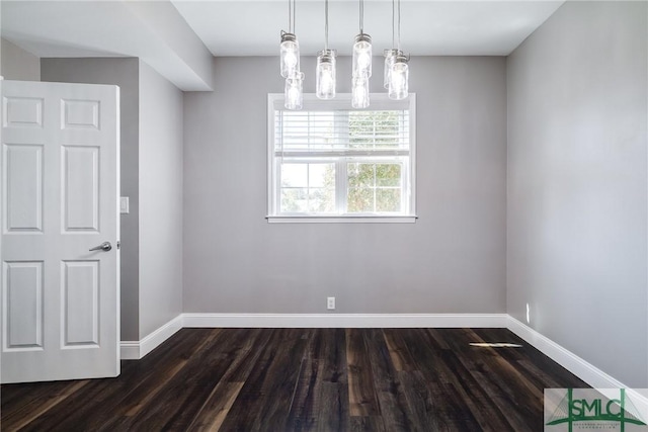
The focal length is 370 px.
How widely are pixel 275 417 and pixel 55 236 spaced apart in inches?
75.1

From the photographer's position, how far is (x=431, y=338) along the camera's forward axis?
11.2 feet

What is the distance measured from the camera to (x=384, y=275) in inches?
148

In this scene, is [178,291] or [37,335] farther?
[178,291]

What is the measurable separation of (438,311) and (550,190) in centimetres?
153

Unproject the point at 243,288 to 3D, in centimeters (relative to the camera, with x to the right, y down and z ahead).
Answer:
(-81, 74, 376)

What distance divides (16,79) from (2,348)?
1.93 m

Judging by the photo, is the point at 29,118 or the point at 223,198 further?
the point at 223,198

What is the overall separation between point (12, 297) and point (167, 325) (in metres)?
1.24

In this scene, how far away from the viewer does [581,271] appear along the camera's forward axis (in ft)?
8.59

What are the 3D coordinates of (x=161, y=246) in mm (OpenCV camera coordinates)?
(-1464, 274, 3348)

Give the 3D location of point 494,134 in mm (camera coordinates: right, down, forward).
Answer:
(1704, -819, 3711)

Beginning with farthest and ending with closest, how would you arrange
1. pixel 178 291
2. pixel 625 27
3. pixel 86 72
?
pixel 178 291 → pixel 86 72 → pixel 625 27

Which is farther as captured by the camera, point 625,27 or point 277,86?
point 277,86

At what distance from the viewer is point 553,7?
2859 mm

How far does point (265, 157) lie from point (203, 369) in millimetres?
2022

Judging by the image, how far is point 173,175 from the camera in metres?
3.58

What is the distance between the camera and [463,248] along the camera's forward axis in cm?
373

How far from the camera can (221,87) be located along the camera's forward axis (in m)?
3.75

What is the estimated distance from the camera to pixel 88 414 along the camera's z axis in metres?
2.15

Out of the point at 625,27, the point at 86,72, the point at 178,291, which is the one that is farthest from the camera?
the point at 178,291

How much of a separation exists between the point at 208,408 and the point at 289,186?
2210 mm

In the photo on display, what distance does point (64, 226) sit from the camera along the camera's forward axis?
8.39 feet
